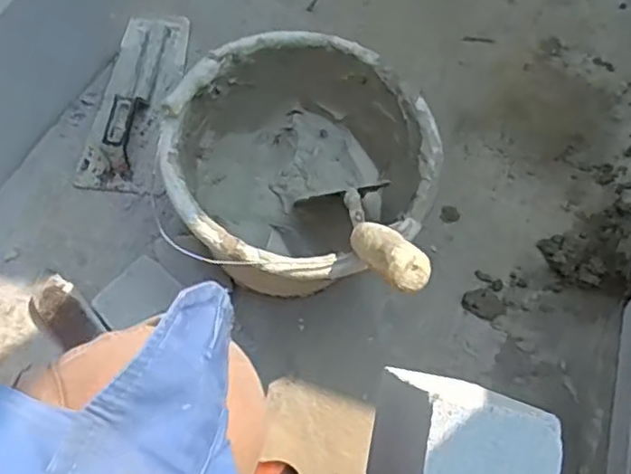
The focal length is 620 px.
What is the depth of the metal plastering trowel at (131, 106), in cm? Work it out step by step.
Edge pixels: (162, 16), (107, 190)
Real size ≈ 24.9 cm
Size in pixels = √((162 - 107)² + (190 - 16)²) = 182 px
Distance from the camera = focal length · real size / size in pixels = 620 · 24.9 / 182 = 84.8 cm
